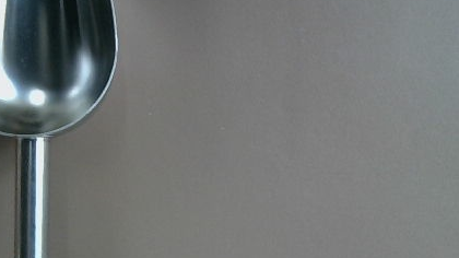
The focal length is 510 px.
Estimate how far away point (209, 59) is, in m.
0.31
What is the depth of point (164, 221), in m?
0.33
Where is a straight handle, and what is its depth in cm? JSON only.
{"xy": [31, 222], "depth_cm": 28.3}
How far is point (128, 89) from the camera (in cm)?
31.5
